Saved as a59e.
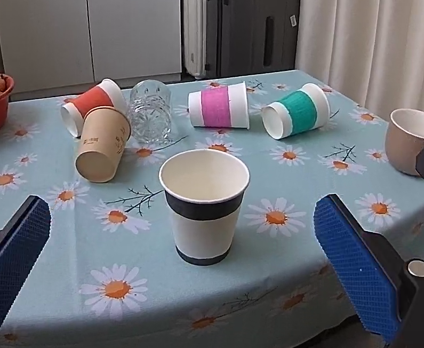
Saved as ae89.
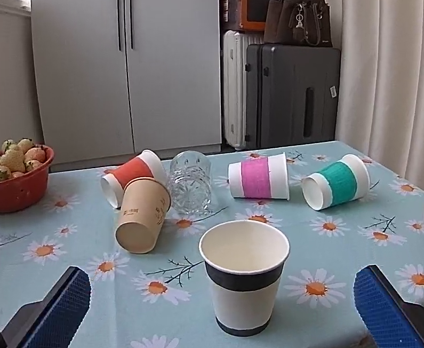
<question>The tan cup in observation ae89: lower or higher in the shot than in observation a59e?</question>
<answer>lower</answer>
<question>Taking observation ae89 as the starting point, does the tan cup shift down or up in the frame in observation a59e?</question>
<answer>up</answer>
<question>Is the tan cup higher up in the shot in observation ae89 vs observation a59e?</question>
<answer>no</answer>
